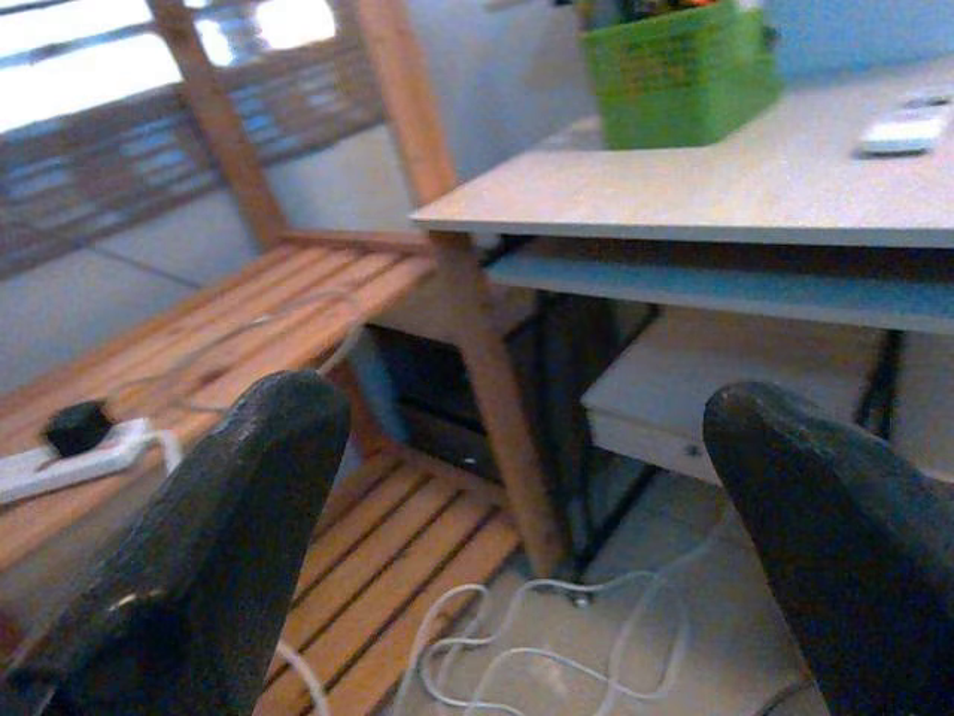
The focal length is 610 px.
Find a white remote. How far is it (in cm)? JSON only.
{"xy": [913, 127], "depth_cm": 44.6}
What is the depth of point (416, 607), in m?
0.929
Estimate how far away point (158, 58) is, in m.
0.870
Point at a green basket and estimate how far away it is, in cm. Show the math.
Location: (680, 78)
Opposite edges: (598, 99), (773, 58)
Size in pixels = √((773 - 598)² + (99 - 58)²) = 180 px
Real size ≈ 17.7 cm
Distance from the camera = focal length · real size / size in pixels = 610 · 17.7 / 180 = 60.0 cm
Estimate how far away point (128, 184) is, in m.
0.877
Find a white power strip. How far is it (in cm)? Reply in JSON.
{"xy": [32, 473], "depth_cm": 52.5}
